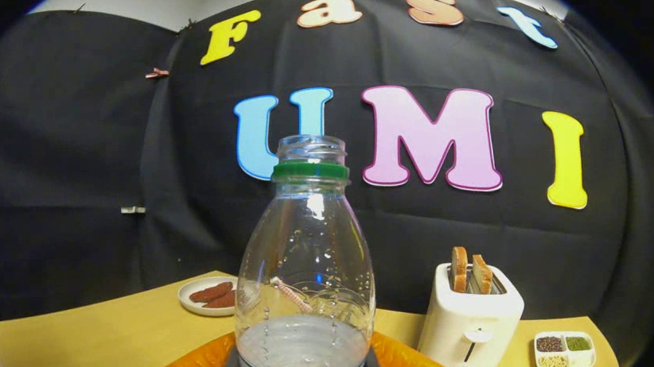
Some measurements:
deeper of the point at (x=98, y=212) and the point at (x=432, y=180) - The point at (x=98, y=212)
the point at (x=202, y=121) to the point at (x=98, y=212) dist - 57.4cm
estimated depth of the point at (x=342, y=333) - 8.5cm
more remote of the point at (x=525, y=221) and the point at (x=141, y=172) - The point at (x=141, y=172)
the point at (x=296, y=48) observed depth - 74.4cm
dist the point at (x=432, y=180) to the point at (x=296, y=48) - 62.5cm
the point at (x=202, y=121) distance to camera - 85.3cm
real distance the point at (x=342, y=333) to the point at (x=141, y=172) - 113.0cm
